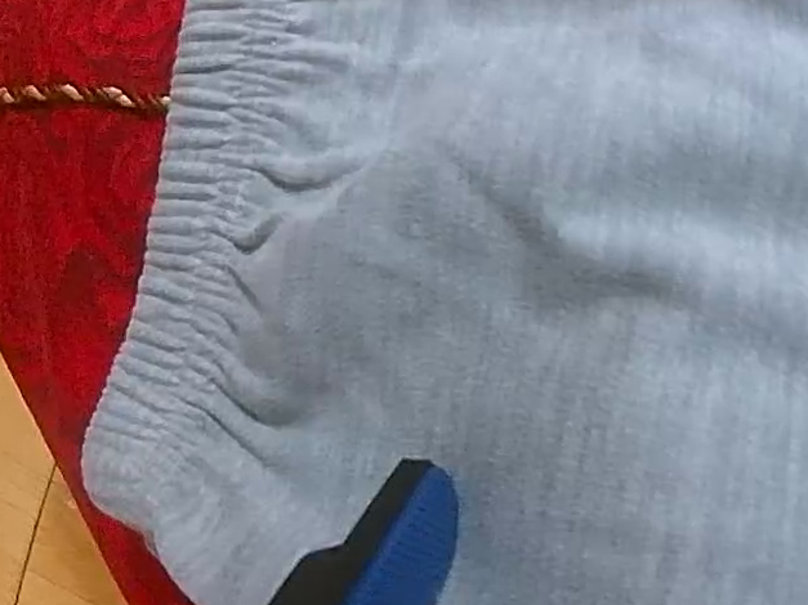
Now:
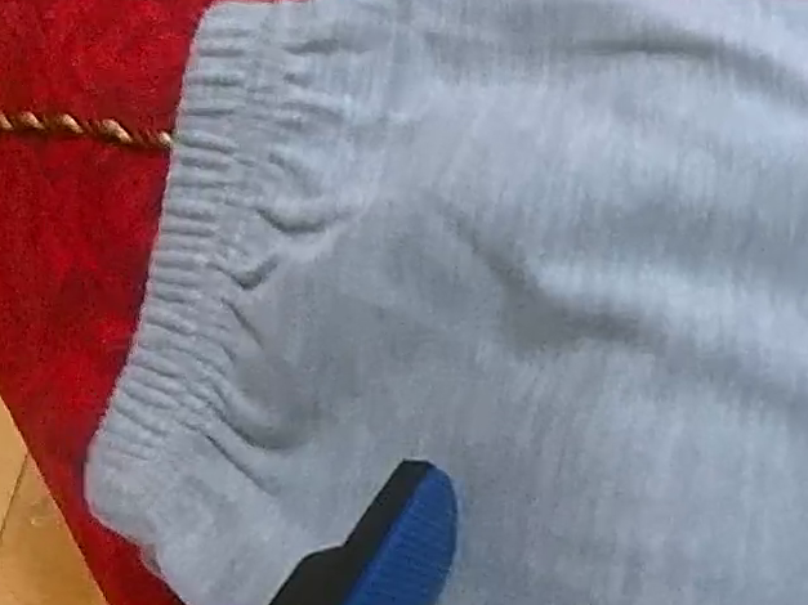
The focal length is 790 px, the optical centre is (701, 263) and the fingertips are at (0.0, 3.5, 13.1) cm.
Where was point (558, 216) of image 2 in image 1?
[581, 164]
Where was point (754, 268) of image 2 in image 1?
[797, 217]
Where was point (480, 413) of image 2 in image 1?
[498, 383]
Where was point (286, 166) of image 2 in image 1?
[289, 121]
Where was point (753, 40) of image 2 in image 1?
out of view
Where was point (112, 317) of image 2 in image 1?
[116, 291]
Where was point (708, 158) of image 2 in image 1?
[743, 100]
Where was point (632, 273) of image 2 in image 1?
[663, 223]
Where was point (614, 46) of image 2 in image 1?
out of view
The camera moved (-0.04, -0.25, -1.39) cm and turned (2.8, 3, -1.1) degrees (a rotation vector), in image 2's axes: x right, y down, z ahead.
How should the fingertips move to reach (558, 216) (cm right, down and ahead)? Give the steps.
In image 1: (581, 164)
Lens distortion: too large to triangulate
Depth by eye ≈ 14.3 cm
Right of the camera = (x − centre x) × depth ÷ focal length = (558 − 701) × 14.3 ÷ 790 = -2.6 cm
Down from the camera = (y − centre y) × depth ÷ focal length = (216 − 263) × 14.3 ÷ 790 = -0.9 cm
From the fingertips = (right, down, depth) − fingertips = (-2.6, -0.9, 14.3) − (0.0, 3.5, 13.1) = (-2.6, -4.4, 1.2) cm
Between the fingers? no
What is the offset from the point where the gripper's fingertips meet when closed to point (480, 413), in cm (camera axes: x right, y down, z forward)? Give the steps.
In image 1: (498, 383)
Lens distortion: small
Without the rotation = (498, 383) rotated by (-2.8, -3, 1.1) degrees = (449, 421)
Disparity in x = 449 − 480 = -31 px
Pixels from centre = 449 − 701 = -252 px
Depth = (focal length × move right − pixels from centre × move ahead) ÷ disparity = (790 × (-0.04) − (-252) × (-1.39)) ÷ (-31) = (-31.6 − 350.28) ÷ (-31) = -381.88 ÷ (-31) = 12.3 cm
Right of the camera ≈ -3.6 cm
Down from the camera ≈ 2.4 cm
From the fingertips = (right, down, depth) − fingertips = (-3.6, 2.4, 12.3) − (0.0, 3.5, 13.1) = (-3.6, -1.1, -0.8) cm
Between the fingers? maybe
